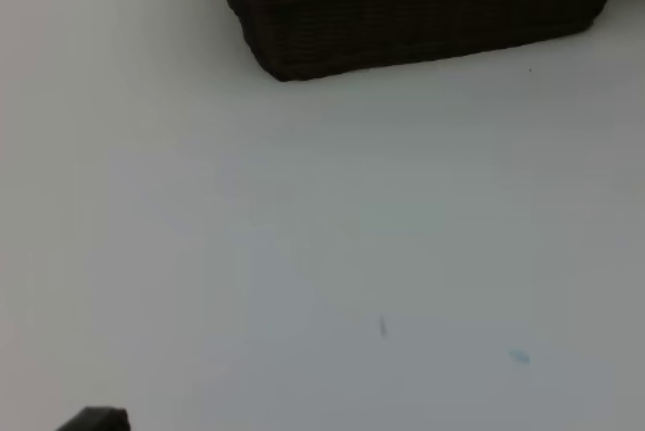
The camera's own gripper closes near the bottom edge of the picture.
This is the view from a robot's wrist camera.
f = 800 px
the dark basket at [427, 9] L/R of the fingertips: Right
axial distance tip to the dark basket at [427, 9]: 41.9 centimetres
